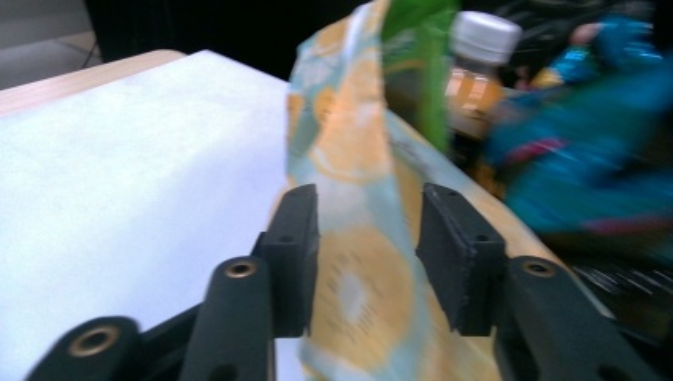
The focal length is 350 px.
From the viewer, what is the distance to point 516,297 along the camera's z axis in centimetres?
6.5

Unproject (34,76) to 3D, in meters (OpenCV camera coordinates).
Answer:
(-1.280, -0.481, 1.446)

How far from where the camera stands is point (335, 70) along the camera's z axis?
0.16m

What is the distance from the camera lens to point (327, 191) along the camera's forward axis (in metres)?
0.12

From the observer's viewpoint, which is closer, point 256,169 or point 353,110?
point 353,110

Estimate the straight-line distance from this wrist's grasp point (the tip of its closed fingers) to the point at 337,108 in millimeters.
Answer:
46

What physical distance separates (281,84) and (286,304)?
40.6 centimetres

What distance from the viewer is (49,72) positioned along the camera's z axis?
149.7 centimetres

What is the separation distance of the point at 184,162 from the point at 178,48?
3.982 feet

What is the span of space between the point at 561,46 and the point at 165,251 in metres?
0.30

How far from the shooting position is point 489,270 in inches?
2.91

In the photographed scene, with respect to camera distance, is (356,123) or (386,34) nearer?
(356,123)

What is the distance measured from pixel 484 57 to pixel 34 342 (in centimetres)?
27.2

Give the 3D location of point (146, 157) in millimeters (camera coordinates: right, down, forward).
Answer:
(-161, -28, 291)

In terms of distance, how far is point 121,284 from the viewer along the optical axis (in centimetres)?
20.3

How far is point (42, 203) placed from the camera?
23.5 cm

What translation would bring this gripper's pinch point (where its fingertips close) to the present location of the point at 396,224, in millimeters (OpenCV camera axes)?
(8, 2, -13)

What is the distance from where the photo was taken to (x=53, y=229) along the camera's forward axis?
222 mm

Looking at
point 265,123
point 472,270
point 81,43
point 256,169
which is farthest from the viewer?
point 81,43

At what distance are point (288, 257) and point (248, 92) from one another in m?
0.38

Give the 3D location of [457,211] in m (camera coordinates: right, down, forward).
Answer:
(0.030, 0.005, 0.086)

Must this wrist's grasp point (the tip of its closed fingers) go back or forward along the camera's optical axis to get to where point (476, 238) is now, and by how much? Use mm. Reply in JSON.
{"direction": "back", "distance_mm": 39}

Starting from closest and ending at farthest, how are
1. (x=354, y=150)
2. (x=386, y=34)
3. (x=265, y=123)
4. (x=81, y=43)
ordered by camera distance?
1. (x=354, y=150)
2. (x=386, y=34)
3. (x=265, y=123)
4. (x=81, y=43)

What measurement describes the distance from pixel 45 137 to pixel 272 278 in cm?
31.9

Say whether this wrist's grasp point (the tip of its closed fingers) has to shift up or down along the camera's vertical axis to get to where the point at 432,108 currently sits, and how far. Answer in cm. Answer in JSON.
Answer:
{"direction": "up", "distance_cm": 4.7}

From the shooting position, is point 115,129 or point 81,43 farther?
point 81,43

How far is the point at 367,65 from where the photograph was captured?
0.475 ft
